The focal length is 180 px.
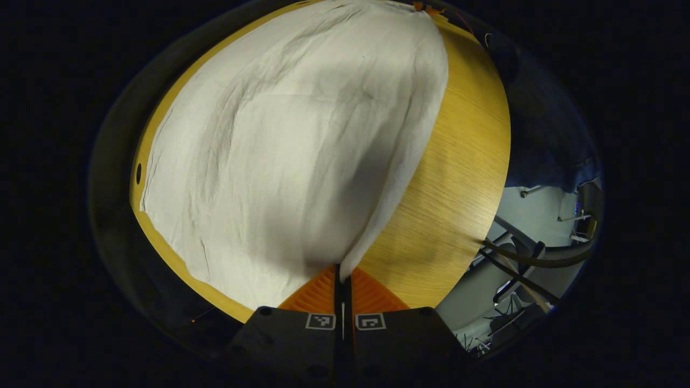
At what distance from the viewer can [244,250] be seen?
0.546 feet

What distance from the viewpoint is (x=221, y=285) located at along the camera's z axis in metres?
0.185

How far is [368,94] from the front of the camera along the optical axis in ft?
0.424

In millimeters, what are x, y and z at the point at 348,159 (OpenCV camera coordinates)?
(4, -36, 142)

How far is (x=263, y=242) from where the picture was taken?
16.0 cm

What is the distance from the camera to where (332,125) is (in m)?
0.136

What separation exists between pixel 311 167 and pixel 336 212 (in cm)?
4.9

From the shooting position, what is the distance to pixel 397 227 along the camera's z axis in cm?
15.1

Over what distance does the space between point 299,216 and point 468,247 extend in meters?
0.184

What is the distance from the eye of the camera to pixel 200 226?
0.171 metres

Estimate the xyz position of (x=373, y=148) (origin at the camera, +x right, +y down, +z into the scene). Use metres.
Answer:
(0.025, -0.047, 0.139)

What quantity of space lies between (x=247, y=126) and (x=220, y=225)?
0.132 meters

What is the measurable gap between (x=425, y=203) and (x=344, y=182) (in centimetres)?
7.7

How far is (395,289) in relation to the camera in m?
0.164

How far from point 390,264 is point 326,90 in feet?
0.660

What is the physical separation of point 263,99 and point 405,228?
203 mm

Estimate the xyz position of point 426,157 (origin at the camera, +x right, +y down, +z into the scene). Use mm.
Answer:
(73, -40, 137)

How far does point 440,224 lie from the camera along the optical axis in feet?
0.480
